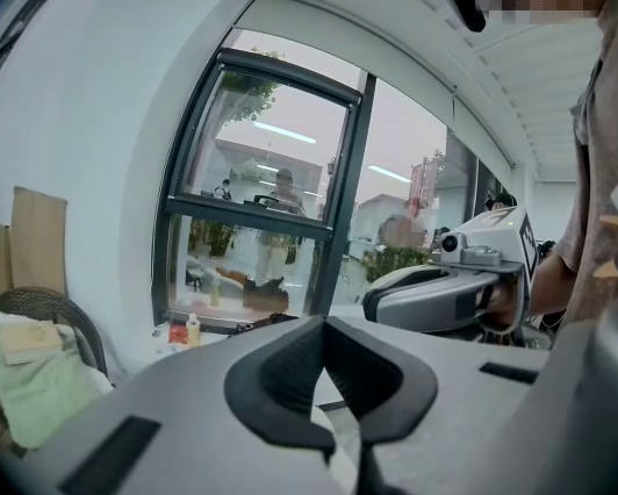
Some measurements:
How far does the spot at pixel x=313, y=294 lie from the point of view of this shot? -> 107.9 centimeters
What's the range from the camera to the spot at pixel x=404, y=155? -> 102.3 centimeters
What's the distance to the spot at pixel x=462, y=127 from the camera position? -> 101.8 centimeters
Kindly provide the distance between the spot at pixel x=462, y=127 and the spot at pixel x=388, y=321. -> 197.2 centimeters
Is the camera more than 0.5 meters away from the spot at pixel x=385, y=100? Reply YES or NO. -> YES
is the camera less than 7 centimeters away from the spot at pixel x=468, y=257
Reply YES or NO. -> NO
